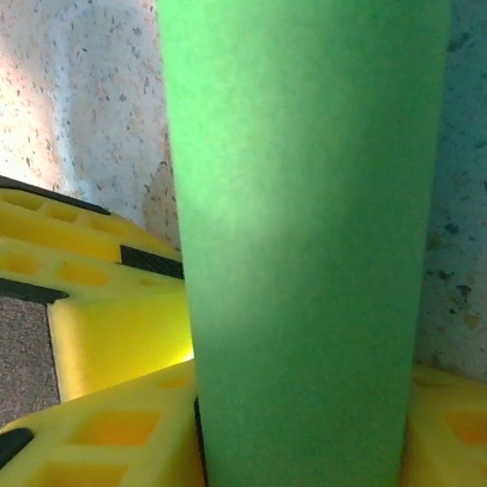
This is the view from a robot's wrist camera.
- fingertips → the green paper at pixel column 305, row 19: 7 centimetres
